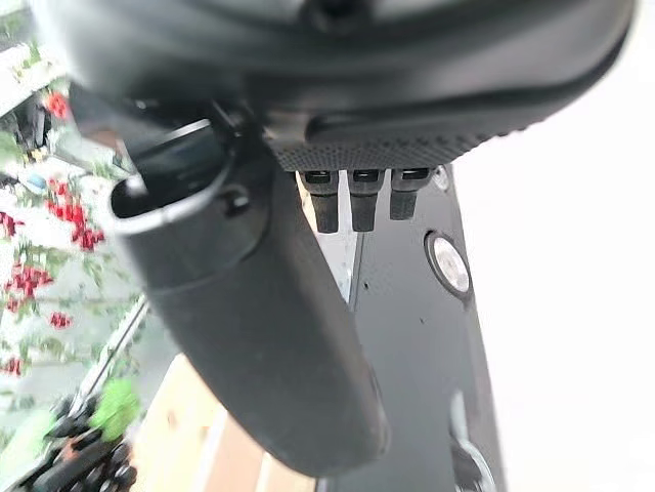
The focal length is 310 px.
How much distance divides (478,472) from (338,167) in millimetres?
626

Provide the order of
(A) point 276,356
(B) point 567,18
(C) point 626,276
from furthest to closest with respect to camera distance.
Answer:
(C) point 626,276 > (A) point 276,356 > (B) point 567,18

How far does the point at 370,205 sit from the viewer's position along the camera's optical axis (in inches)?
6.36

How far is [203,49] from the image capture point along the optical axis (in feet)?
0.143

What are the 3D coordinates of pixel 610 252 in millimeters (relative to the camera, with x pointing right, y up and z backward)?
(548, 4, -586)

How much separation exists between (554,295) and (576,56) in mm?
737

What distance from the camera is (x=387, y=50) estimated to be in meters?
0.045

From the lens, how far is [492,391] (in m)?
0.633

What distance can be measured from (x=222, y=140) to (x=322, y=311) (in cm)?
4.0

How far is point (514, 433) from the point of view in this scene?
567mm

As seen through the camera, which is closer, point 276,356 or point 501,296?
point 276,356

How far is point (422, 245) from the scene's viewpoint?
2.411 feet

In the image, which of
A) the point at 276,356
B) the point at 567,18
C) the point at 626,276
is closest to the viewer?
the point at 567,18

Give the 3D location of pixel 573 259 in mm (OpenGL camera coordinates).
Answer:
(515, -10, -634)

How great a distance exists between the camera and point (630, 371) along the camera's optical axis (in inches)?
18.86

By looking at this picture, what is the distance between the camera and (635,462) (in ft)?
1.387

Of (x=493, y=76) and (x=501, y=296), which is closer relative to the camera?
(x=493, y=76)

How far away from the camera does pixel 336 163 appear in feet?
0.283

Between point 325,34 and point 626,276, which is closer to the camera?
point 325,34

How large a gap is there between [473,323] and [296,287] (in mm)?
759

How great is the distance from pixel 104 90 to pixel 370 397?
90 mm

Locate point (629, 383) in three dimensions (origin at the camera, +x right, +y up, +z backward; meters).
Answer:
(0.479, -0.202, -0.473)
